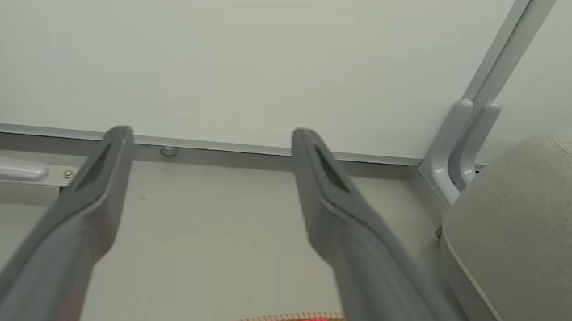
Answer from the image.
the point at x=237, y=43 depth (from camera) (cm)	69
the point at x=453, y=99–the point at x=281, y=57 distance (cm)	38
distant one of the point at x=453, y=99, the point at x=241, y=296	point at x=453, y=99
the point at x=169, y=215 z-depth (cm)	74
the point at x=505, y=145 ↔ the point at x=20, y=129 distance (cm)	106
